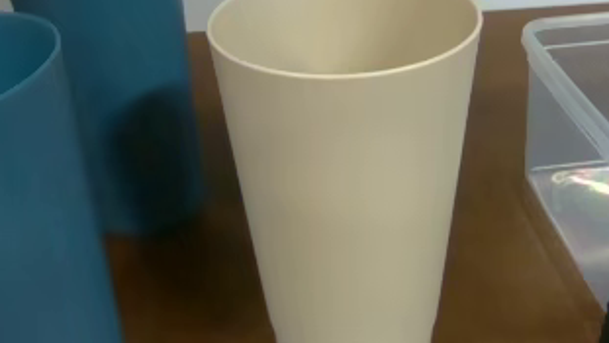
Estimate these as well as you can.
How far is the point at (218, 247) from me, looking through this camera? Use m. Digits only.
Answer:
0.369
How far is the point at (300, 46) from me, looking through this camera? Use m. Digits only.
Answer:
0.251
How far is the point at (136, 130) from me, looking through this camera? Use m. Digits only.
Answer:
0.334
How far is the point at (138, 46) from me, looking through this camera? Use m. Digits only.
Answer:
0.306
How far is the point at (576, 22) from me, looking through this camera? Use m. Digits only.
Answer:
0.354
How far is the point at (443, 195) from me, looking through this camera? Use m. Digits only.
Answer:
0.216
